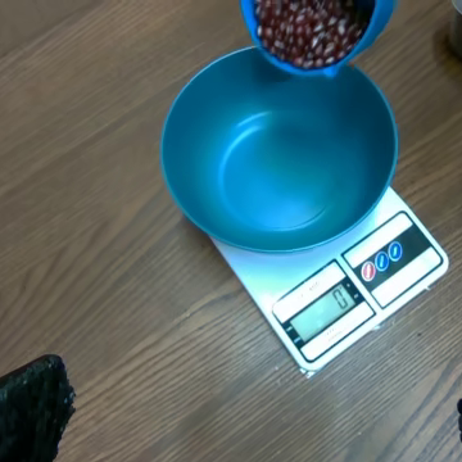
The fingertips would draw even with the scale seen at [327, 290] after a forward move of 0.214m.
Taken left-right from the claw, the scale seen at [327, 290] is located 0.044m right.
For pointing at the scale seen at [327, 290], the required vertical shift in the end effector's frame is down.
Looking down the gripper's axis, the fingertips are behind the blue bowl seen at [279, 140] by 0.295m.
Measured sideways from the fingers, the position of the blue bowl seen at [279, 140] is 0.005m right.
